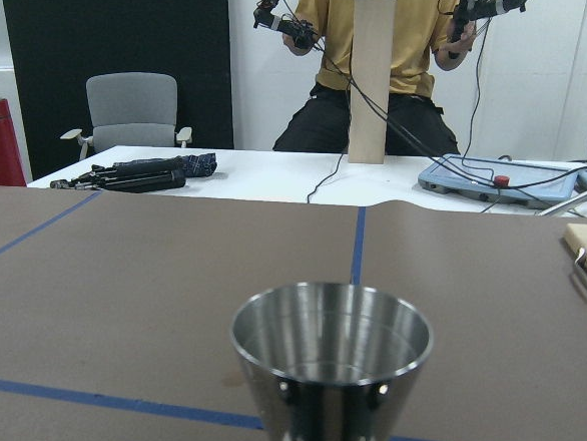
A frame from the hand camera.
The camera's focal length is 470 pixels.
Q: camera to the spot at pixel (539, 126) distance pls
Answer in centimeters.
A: 236cm from the camera.
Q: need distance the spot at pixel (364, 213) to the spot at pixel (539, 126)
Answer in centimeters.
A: They're about 212cm apart.
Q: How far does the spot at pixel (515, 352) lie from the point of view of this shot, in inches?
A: Depth: 14in.
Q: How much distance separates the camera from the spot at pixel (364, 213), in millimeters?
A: About 628mm from the camera.
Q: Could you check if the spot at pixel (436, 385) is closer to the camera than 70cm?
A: yes
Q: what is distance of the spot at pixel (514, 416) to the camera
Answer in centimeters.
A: It's about 30cm away.
